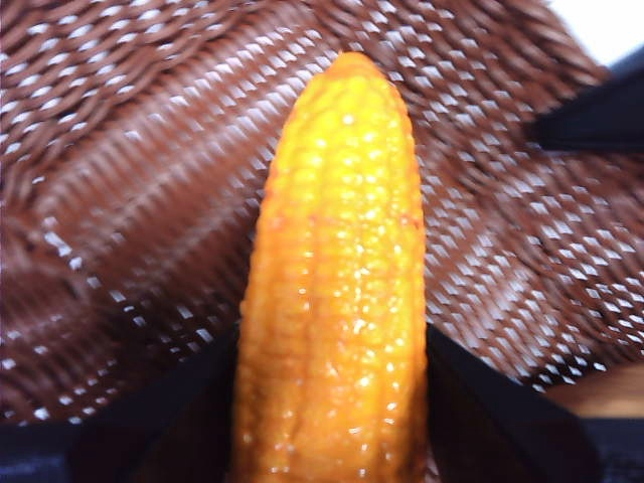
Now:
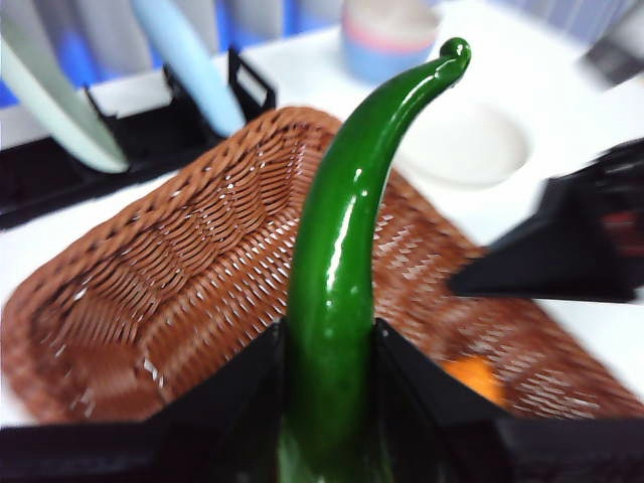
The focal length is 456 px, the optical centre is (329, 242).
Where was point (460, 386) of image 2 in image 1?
on the gripper
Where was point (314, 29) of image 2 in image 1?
out of view
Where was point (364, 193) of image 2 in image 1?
moved
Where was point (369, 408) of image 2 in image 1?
on the gripper
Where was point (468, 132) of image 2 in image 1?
out of view
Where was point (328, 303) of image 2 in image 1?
moved
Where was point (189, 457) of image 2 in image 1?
on the gripper
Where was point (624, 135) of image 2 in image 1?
out of view
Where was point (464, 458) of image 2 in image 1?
on the gripper
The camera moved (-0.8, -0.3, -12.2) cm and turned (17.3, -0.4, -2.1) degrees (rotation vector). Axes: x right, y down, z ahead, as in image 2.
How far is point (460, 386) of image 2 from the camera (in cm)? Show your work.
Match in image 1: it moves with the camera, so can't triangulate
Estimated depth ~ 9.1 cm
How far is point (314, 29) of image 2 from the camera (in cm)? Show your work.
Match in image 1: out of view, so can't triangulate
Estimated depth ~ 84.3 cm
